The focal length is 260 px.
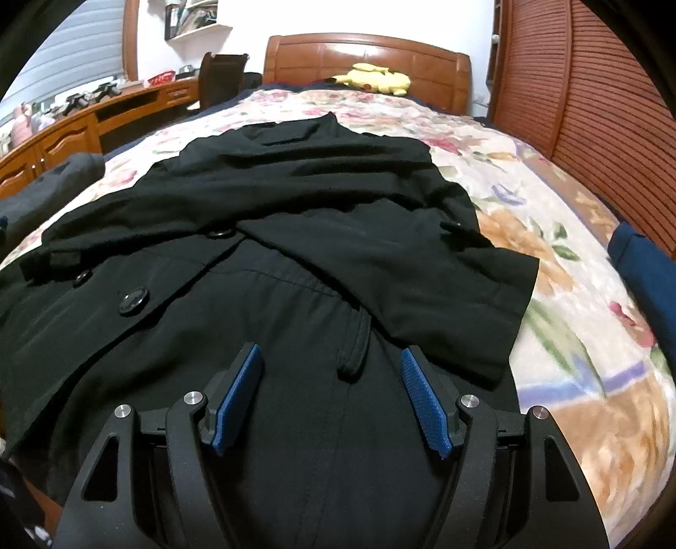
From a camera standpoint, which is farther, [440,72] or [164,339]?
[440,72]

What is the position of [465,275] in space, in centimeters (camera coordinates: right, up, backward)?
(8.3, 0.3, -14.8)

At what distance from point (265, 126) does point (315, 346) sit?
0.500 m

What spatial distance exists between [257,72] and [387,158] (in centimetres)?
191.9

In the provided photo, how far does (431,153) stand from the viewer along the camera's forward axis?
456mm

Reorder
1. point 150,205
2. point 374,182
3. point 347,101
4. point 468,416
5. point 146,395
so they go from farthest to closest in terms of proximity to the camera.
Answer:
point 347,101, point 374,182, point 150,205, point 146,395, point 468,416

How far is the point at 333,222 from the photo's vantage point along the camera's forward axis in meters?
0.200

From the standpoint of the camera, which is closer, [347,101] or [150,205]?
[150,205]

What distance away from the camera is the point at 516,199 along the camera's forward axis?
0.337 meters

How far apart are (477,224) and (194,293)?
0.808 ft

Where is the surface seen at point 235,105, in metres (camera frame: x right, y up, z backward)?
(-0.476, 0.874, -1.032)

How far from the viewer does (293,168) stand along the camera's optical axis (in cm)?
24.9

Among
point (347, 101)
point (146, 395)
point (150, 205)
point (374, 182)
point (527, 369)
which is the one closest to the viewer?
point (146, 395)

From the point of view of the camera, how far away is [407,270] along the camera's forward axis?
0.149 meters

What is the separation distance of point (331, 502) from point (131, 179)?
1.753ft

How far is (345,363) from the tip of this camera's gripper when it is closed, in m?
0.016

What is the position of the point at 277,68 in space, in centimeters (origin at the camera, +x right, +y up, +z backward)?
(-38.2, 150.6, -137.8)

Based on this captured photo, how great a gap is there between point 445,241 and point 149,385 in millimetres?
199

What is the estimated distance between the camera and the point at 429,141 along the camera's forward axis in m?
0.538

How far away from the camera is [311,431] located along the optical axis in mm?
92

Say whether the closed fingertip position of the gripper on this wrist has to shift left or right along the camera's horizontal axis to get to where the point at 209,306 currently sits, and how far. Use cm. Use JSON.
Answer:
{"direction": "left", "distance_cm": 6.6}

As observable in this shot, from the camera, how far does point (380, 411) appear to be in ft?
0.326

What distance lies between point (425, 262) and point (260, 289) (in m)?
0.100

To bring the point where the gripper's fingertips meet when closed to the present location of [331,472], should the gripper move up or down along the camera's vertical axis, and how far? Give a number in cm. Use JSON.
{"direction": "down", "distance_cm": 3.6}

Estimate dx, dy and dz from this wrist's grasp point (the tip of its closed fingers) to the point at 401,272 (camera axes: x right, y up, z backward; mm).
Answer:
(40, 41, -19)

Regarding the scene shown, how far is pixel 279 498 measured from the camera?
0.069 m

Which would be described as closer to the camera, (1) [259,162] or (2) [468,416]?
(2) [468,416]
